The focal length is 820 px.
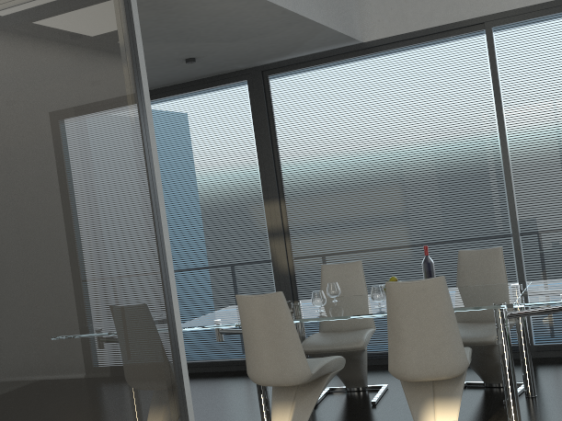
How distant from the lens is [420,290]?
4358 millimetres

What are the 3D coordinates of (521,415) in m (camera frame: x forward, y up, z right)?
(4.96, -1.23, 1.45)

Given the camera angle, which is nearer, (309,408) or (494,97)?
(309,408)

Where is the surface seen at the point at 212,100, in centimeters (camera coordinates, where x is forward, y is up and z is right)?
(742, 100, -62)

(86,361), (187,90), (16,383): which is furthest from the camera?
(187,90)

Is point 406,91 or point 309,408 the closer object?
point 309,408

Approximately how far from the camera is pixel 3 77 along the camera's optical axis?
9.70 ft

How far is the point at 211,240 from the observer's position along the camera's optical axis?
7494 millimetres

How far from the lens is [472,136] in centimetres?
657

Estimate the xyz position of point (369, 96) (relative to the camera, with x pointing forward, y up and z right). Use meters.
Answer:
(6.84, 0.95, 0.73)

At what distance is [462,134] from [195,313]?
9.59 ft

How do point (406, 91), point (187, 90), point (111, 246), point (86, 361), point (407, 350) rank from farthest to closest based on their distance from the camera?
point (187, 90) > point (406, 91) > point (407, 350) > point (111, 246) > point (86, 361)

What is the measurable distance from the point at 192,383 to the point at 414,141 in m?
2.84

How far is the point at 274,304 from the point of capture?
15.3 feet

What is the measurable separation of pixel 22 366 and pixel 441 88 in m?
4.62

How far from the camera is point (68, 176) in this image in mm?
3239

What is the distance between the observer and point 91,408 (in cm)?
319

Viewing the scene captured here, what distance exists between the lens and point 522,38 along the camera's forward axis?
6356 millimetres

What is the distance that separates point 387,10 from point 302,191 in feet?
5.49

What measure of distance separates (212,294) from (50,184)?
177 inches

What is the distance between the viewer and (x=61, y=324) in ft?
10.1

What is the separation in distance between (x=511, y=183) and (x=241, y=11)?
262 cm

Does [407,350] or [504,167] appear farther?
[504,167]
